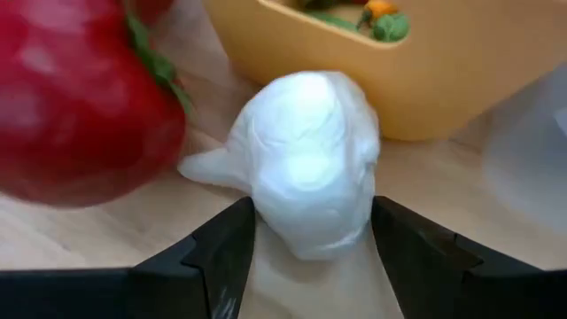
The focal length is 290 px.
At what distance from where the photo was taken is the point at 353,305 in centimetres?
10.3

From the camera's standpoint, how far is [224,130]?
133 millimetres

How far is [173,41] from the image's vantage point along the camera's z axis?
0.155 m

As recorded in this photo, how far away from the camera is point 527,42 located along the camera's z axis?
2.42 inches

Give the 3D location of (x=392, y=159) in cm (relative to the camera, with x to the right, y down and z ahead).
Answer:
(4.6, -0.1, 12.7)

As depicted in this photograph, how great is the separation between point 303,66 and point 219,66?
0.216 ft

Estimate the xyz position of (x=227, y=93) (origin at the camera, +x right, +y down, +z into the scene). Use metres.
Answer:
(-0.030, -0.034, 0.142)

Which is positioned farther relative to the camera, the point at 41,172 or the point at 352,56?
the point at 352,56

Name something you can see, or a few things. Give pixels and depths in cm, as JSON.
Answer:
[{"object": "white garlic", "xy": [306, 159], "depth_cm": 8.1}, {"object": "red tomato", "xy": [80, 105], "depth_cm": 6.2}, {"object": "orange-yellow basket", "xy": [461, 72], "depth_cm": 7.6}]

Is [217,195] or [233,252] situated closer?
[233,252]

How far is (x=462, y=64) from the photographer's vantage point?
74 mm

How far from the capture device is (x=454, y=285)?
0.061m

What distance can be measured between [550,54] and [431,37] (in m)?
0.025

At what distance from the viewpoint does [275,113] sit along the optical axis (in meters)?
0.085

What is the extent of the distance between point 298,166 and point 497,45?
0.055 m

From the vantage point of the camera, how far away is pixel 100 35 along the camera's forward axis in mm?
65

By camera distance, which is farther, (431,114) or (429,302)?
(431,114)

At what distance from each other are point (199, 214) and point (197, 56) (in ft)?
0.285
